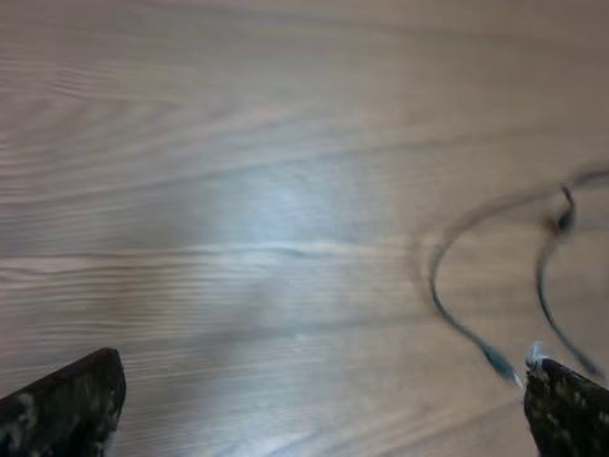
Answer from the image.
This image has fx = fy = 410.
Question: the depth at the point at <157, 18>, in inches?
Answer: 14.0 inches

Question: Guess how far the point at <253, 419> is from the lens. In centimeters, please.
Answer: 34.7 centimeters

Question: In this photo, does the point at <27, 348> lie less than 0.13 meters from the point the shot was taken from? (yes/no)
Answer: No

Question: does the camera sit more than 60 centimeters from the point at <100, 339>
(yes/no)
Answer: No

